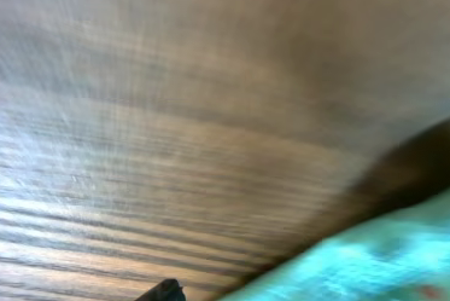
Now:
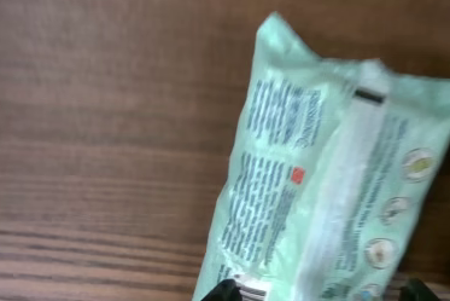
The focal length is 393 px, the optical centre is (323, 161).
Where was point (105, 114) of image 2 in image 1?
[224, 82]
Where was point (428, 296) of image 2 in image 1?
on the gripper
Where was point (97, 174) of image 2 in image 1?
[197, 160]
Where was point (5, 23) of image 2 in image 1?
out of view
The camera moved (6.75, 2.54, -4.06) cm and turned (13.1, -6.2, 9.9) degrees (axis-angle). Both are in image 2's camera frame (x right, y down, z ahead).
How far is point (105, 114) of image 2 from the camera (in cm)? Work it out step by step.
Match in image 1: (224, 82)
Lens distortion: small
Corrected for the turn = (224, 82) rotated by (-13.1, 6.2, -9.9) degrees = (265, 187)
Disparity in x = 265 − 105 = 160 px
Pixels from centre = 265 − 323 = -58 px
Depth = (focal length × move right − pixels from centre × move ahead) / disparity = (393 × 6.75 − (-58) × (-4.06)) / 160 = (2652.75 − 235.48) / 160 = 2417.27 / 160 = 15.1 cm
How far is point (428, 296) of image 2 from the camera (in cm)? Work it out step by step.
Match in image 1: it moves with the camera, so can't triangulate
Estimated depth ≈ 8.2 cm
